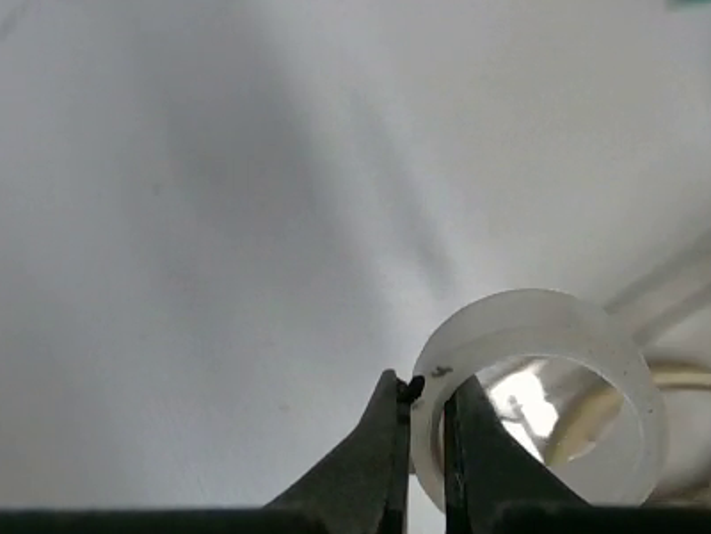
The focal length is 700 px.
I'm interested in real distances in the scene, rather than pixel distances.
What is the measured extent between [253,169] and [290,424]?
0.392 feet

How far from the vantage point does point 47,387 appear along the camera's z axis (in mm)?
333

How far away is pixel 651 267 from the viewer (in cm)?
32.9

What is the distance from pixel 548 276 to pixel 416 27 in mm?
134

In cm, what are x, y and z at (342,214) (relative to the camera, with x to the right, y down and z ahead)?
(-0.6, -2.4, 33.1)

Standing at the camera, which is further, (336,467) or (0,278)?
(0,278)

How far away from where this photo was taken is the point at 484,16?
1.082 feet

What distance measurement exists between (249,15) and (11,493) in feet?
0.80

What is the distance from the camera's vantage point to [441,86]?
33.0 cm

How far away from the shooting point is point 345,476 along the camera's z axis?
0.09 meters

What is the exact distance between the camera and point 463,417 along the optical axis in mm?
113

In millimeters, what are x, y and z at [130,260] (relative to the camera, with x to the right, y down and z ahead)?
(-102, -3, 332)

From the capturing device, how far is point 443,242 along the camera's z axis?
1.082ft

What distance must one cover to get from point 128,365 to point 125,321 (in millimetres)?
20

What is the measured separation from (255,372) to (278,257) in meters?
0.06

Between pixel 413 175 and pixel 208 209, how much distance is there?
3.77 inches

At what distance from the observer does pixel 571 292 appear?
32.9cm

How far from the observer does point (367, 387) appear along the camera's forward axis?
33.1cm

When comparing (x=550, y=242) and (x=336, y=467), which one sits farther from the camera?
(x=550, y=242)

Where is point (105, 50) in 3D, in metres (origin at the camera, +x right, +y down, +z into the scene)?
(-0.113, -0.098, 0.332)

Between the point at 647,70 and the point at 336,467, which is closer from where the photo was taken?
the point at 336,467
